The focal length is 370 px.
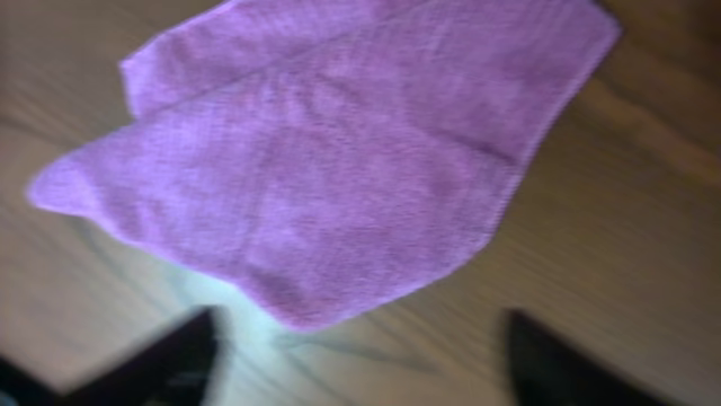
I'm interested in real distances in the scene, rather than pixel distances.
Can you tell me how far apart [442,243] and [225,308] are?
6.35 inches

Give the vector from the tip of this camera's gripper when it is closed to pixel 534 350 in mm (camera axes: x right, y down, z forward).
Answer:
(37, -4, -19)

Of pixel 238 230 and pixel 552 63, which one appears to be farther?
pixel 238 230

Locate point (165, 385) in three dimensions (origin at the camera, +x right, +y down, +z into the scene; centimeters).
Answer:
(-3.6, 3.4, 6.7)

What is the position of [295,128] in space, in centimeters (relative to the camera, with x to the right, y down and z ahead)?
(-3.8, -4.5, 22.6)

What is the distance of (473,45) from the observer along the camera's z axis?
0.203 m

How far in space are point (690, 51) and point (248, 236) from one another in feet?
0.897

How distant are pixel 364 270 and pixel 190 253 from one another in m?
0.122

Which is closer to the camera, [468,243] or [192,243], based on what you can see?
[468,243]

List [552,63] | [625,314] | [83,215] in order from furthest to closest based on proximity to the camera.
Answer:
[83,215] > [625,314] > [552,63]

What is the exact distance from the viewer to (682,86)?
0.193m

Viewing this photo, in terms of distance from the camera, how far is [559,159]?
20.9cm

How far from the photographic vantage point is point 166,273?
26.8cm

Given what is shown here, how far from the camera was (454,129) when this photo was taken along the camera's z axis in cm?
21.4

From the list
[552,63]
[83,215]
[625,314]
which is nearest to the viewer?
[552,63]

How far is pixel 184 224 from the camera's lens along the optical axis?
24.9 cm

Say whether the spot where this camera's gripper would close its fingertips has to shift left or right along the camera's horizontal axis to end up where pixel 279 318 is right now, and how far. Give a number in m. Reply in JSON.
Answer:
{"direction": "left", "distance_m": 0.050}

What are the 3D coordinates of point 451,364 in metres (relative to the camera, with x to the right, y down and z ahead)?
(0.063, 0.109, 0.243)

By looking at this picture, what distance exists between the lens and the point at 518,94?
204mm

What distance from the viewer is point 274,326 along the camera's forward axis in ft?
0.855

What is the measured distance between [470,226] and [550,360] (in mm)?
156

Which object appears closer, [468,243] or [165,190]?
[468,243]

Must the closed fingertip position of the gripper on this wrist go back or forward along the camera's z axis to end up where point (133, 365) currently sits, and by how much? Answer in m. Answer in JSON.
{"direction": "back", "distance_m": 0.031}

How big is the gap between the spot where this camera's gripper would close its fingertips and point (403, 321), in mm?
159

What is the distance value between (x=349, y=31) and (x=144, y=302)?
24.5 cm

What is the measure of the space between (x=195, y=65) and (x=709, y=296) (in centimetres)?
33.7

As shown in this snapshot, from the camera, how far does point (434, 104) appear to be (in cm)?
21.3
